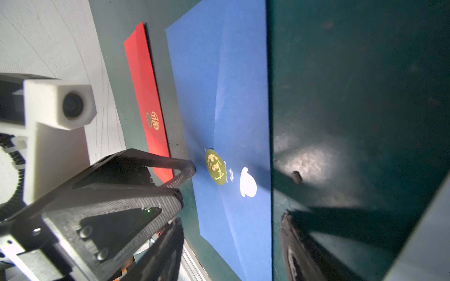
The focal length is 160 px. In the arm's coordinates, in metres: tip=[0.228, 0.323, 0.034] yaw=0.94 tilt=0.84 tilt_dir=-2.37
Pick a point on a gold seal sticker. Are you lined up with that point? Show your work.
Gold seal sticker: pixel (216, 167)
Going straight down, the gripper lands at: (256, 206)
Offset right in the picture ≈ -0.044 m
Offset up in the picture ≈ 0.011 m
Picture right, in the arm's axes = (cos(yaw), sin(yaw)) = (cos(0.94), sin(0.94)) = (0.590, 0.808)
Picture up, in the arm's axes = (-sin(yaw), cos(yaw)) = (-0.808, 0.590)
Move = offset right * picture right + offset up * picture up = -0.044 * (0.590, 0.808) + 0.011 * (-0.808, 0.590) = (-0.035, -0.029) m
Goal = tip + move = (0.228, 0.323) + (-0.035, -0.029) = (0.193, 0.294) m
Length of the move = sqrt((-0.035)^2 + (-0.029)^2) = 0.045 m
Lined up (within 0.02 m)? 0.045 >= 0.02, so no
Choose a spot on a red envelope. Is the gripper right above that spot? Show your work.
Red envelope: pixel (136, 47)
Going straight down, the gripper lands at: (256, 206)
Offset right in the picture ≈ -0.211 m
Offset up in the picture ≈ 0.118 m
Picture right, in the arm's axes = (cos(yaw), sin(yaw)) = (cos(0.94), sin(0.94)) = (0.590, 0.808)
Picture up, in the arm's axes = (-sin(yaw), cos(yaw)) = (-0.808, 0.590)
Move = offset right * picture right + offset up * picture up = -0.211 * (0.590, 0.808) + 0.118 * (-0.808, 0.590) = (-0.220, -0.101) m
Goal = tip + move = (0.228, 0.323) + (-0.220, -0.101) = (0.008, 0.222) m
Length of the move = sqrt((-0.220)^2 + (-0.101)^2) = 0.242 m
Lined up (within 0.02 m)? 0.242 >= 0.02, so no
